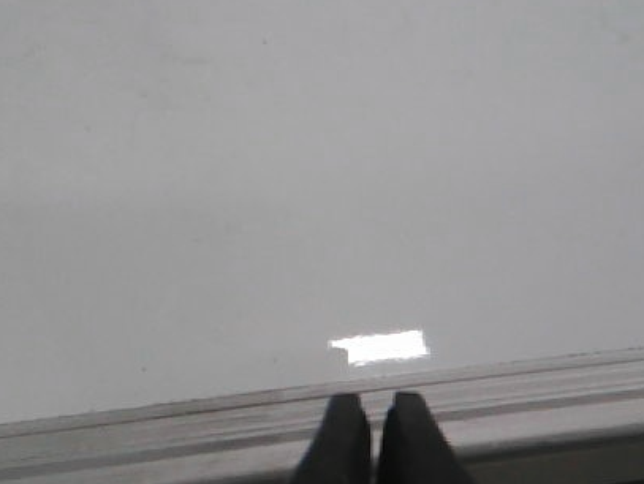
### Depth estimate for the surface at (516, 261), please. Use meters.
0.185 m.

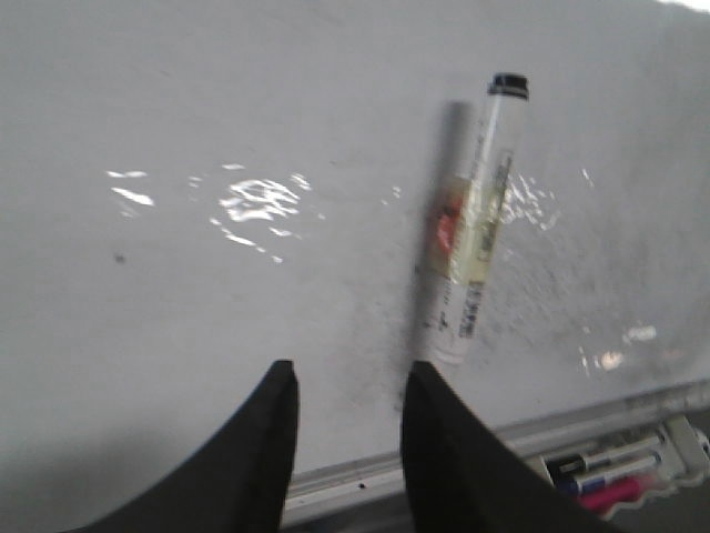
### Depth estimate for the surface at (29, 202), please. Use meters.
0.161 m.

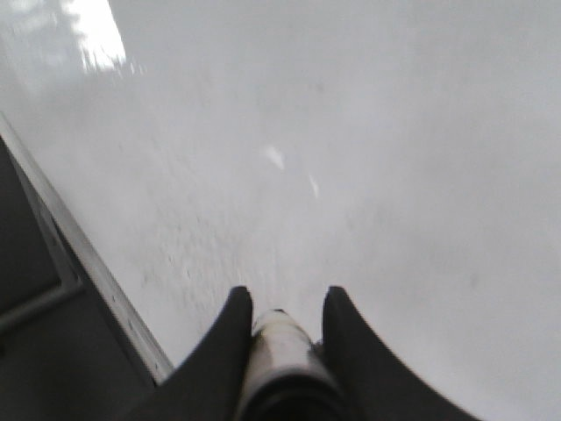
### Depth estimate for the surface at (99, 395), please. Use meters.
1.084 m.

